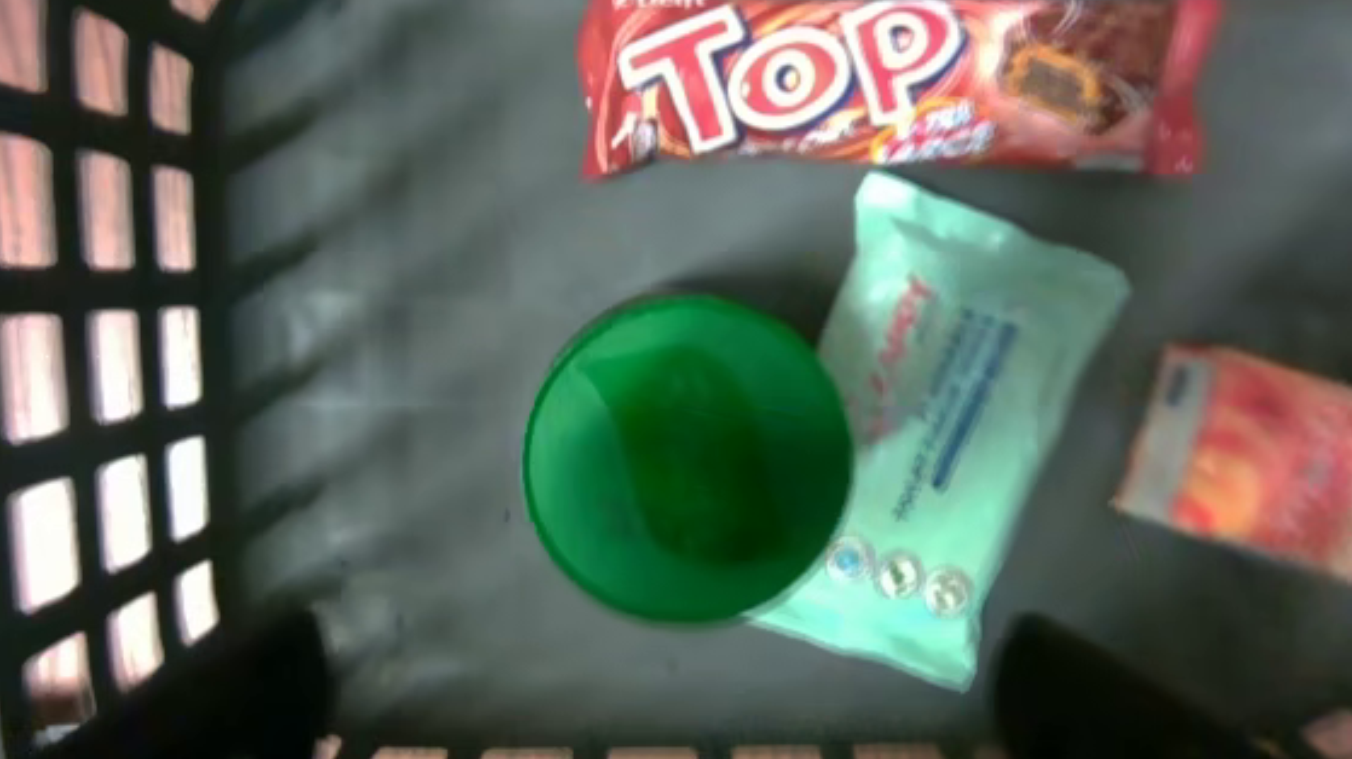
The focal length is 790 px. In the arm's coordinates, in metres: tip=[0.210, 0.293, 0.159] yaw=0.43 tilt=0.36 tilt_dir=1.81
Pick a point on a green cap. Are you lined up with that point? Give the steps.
Green cap: pixel (685, 453)
Where the gripper would land: (629, 525)
Error right in the image ≈ 0.011 m
Error up in the image ≈ 0.014 m
Image right, in the arm's axes = (cos(yaw), sin(yaw)) = (cos(0.43), sin(0.43)) = (0.909, 0.417)
Image up, in the arm's axes = (-sin(yaw), cos(yaw)) = (-0.417, 0.909)
Move = error right × image right + error up × image up = 0.011 × (0.909, 0.417) + 0.014 × (-0.417, 0.909) = (0.004, 0.017) m
Goal = tip + move = (0.210, 0.293) + (0.004, 0.017) = (0.214, 0.310) m
Length of the move = √(0.004² + 0.017²) = 0.017 m
Lined up (within 0.02 m)? 0.017 < 0.02, so yes
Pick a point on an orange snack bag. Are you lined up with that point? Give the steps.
Orange snack bag: pixel (1275, 462)
Where the gripper would land: (629, 525)
Error right in the image ≈ 0.179 m
Error up in the image ≈ 0.001 m
Image right, in the arm's axes = (cos(yaw), sin(yaw)) = (cos(0.43), sin(0.43)) = (0.909, 0.417)
Image up, in the arm's axes = (-sin(yaw), cos(yaw)) = (-0.417, 0.909)
Move = error right × image right + error up × image up = 0.179 × (0.909, 0.417) + 0.001 × (-0.417, 0.909) = (0.162, 0.076) m
Goal = tip + move = (0.210, 0.293) + (0.162, 0.076) = (0.372, 0.369) m
Length of the move = √(0.162² + 0.076²) = 0.179 m
Lined up (within 0.02 m)? 0.179 ≥ 0.02, so no
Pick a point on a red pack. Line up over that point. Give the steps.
Red pack: pixel (905, 78)
Where the gripper would land: (629, 525)
Error right in the image ≈ 0.074 m
Error up in the image ≈ 0.102 m
Image right, in the arm's axes = (cos(yaw), sin(yaw)) = (cos(0.43), sin(0.43)) = (0.909, 0.417)
Image up, in the arm's axes = (-sin(yaw), cos(yaw)) = (-0.417, 0.909)
Move = error right × image right + error up × image up = 0.074 × (0.909, 0.417) + 0.102 × (-0.417, 0.909) = (0.025, 0.124) m
Goal = tip + move = (0.210, 0.293) + (0.025, 0.124) = (0.235, 0.417) m
Length of the move = √(0.025² + 0.124²) = 0.126 m
Lined up before the move (within 0.02 m)? 0.126 ≥ 0.02, so no
